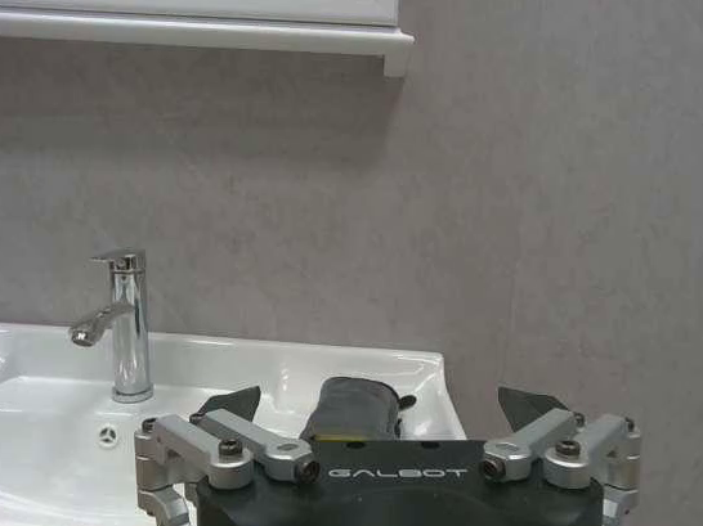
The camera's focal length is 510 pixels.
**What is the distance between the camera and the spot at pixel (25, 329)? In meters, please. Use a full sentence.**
The camera sees the spot at pixel (25, 329) at a depth of 0.692 m.

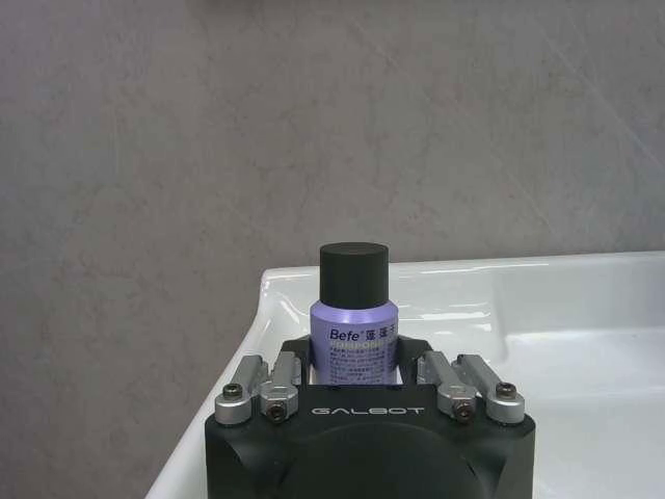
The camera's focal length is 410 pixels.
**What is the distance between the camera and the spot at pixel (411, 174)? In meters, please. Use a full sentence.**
The camera sees the spot at pixel (411, 174) at a depth of 0.391 m.

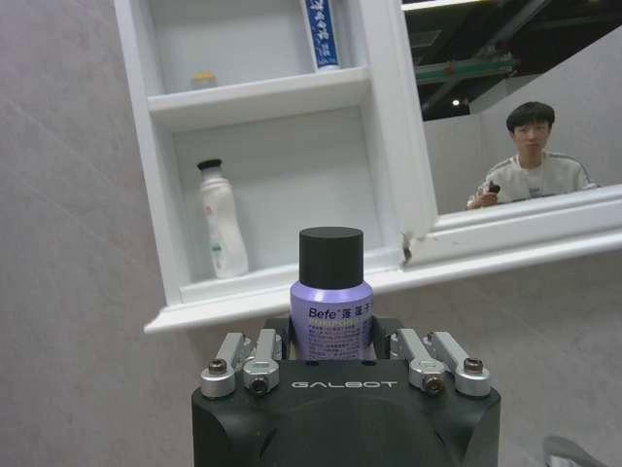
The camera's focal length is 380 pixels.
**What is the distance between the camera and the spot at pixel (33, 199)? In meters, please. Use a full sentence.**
The camera sees the spot at pixel (33, 199) at a depth of 0.530 m.

